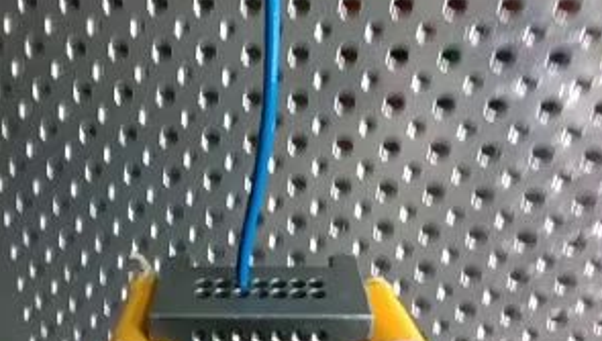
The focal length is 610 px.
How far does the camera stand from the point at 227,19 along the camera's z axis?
25.9 centimetres

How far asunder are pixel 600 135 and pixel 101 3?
213 mm

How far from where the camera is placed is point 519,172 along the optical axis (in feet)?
0.879

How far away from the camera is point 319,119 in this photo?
0.272 m

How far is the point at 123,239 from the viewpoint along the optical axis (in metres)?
0.305

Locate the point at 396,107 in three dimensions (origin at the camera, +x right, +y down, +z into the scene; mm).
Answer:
(40, -27, 267)

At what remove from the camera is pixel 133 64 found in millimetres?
271

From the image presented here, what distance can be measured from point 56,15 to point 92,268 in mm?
128

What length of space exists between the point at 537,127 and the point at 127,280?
0.208 m

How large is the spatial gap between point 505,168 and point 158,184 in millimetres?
156

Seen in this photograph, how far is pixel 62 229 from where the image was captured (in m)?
0.307

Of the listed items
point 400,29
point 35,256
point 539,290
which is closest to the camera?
point 400,29

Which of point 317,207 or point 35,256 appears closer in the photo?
point 317,207

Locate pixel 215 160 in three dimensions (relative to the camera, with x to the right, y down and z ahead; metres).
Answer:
(-0.040, -0.005, 0.282)

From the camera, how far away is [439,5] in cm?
24.8

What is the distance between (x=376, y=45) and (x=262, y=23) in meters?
0.048

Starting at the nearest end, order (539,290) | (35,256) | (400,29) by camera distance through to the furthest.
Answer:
(400,29) → (539,290) → (35,256)

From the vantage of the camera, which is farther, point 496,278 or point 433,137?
point 496,278

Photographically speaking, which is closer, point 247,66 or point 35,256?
point 247,66

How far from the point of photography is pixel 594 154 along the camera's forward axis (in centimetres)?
26.2

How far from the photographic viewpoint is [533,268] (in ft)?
0.928

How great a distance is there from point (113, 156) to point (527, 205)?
0.622ft

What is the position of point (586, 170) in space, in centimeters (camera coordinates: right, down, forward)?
(11.7, 0.0, 26.4)
